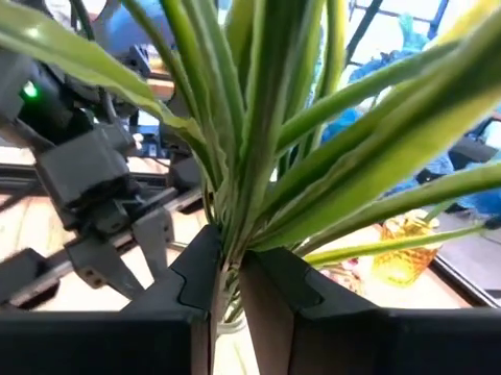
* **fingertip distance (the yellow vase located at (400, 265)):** 17.7 inches
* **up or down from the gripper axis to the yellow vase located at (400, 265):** down
